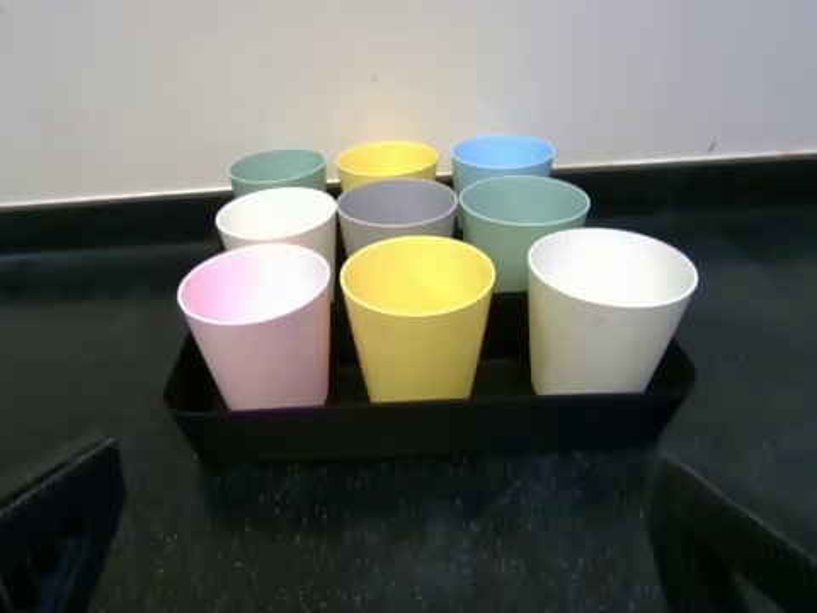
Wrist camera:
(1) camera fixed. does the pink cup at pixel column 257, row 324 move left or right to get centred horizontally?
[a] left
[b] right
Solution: b
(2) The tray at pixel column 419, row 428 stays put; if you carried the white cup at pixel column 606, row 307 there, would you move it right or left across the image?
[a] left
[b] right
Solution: a
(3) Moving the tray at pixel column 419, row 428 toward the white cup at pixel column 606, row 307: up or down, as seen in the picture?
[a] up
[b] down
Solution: a
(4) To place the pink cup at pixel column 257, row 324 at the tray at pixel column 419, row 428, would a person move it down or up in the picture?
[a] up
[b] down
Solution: b
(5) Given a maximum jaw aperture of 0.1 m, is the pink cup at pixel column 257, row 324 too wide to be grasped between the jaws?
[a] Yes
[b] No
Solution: b
